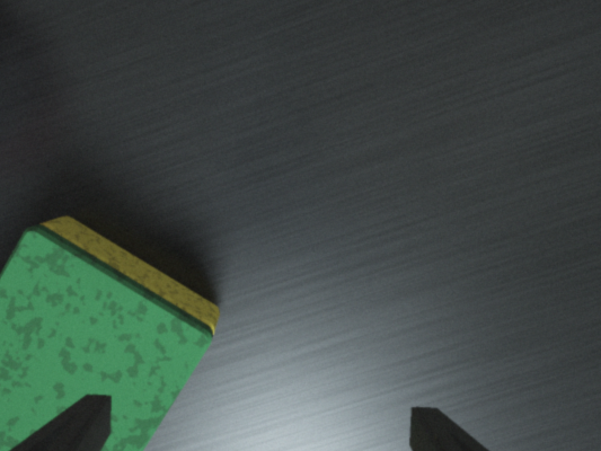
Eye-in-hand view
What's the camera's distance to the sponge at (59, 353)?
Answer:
Around 13.9 centimeters
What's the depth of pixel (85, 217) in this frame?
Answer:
Around 16.0 centimeters
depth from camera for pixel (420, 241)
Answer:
Around 16.7 centimeters
